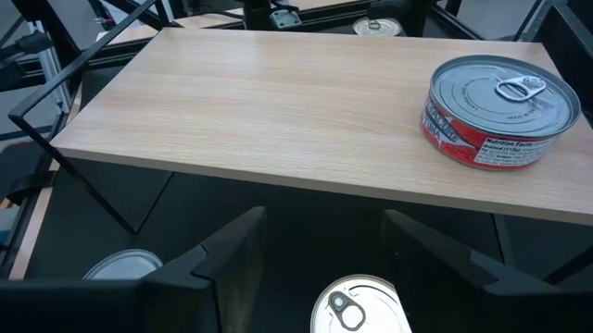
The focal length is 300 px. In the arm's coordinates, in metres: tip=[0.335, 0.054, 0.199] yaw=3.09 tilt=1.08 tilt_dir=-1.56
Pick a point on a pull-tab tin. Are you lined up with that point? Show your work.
Pull-tab tin: pixel (357, 310)
Going straight down, the gripper lands at: (332, 279)
Offset right in the picture ≈ 0.017 m
Offset up in the picture ≈ 0.015 m, after correcting for the viewing angle (in raw pixels, the point is below the landing spot)
Picture right, in the arm's axes = (cos(yaw), sin(yaw)) = (cos(3.09), sin(3.09)) = (-0.999, 0.052)
Picture up, in the arm's axes = (-sin(yaw), cos(yaw)) = (-0.052, -0.999)
Move = offset right × picture right + offset up × picture up = 0.017 × (-0.999, 0.052) + 0.015 × (-0.052, -0.999) = (-0.018, -0.014) m
Target = tip + move = (0.335, 0.054) + (-0.018, -0.014) = (0.317, 0.040) m
Distance to move = √((-0.018)² + (-0.014)²) = 0.023 m
Lined up (within 0.02 m)? 0.023 ≥ 0.02, so no
